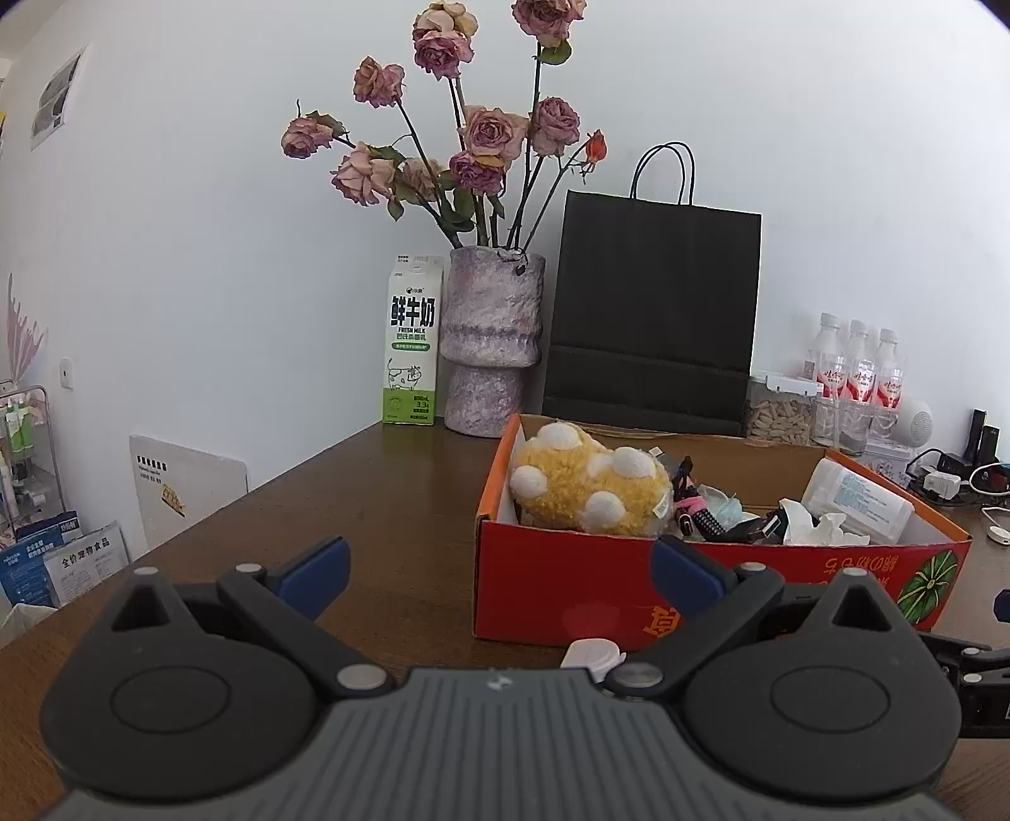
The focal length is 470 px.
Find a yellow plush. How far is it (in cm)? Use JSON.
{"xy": [566, 480], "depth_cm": 26.1}
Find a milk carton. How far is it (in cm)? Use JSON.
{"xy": [411, 309], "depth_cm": 60.5}
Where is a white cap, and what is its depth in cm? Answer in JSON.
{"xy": [594, 653], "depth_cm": 20.5}
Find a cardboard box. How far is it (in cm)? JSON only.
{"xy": [559, 588], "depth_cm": 21.0}
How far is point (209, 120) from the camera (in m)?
0.689
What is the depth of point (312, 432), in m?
0.780
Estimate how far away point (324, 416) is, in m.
0.769
